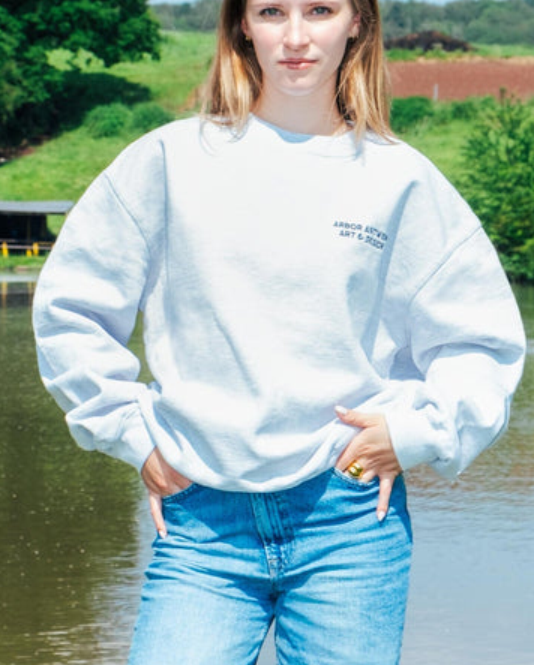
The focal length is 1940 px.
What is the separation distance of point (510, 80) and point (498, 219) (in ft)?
89.0

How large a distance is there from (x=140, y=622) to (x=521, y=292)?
4174cm

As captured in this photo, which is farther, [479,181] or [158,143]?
[479,181]

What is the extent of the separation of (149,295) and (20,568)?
6389 millimetres

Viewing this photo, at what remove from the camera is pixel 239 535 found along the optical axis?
2.91 metres

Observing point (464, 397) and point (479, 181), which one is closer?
point (464, 397)

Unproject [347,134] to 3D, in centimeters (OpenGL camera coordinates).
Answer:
(13, 31, -312)

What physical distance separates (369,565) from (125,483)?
9.90 m

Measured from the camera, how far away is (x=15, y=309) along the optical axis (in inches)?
1339

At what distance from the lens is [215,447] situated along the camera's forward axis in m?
2.90

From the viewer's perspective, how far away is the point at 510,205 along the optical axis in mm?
51967

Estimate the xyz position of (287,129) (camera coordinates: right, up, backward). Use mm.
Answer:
(32, 322, -3113)

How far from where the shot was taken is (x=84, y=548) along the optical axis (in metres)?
9.98

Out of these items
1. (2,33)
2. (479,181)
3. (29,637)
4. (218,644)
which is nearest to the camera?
(218,644)

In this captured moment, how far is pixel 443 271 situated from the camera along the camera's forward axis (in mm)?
3046

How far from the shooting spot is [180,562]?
2916 millimetres

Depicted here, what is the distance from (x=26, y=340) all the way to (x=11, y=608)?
17348 mm

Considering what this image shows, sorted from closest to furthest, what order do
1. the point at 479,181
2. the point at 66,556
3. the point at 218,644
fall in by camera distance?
1. the point at 218,644
2. the point at 66,556
3. the point at 479,181

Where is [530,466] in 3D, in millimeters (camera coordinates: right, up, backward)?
(1869, -954, -13806)

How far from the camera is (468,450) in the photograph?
303cm

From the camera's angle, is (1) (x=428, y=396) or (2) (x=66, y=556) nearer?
(1) (x=428, y=396)

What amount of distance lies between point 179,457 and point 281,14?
73 centimetres

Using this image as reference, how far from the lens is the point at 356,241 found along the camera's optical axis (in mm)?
2967
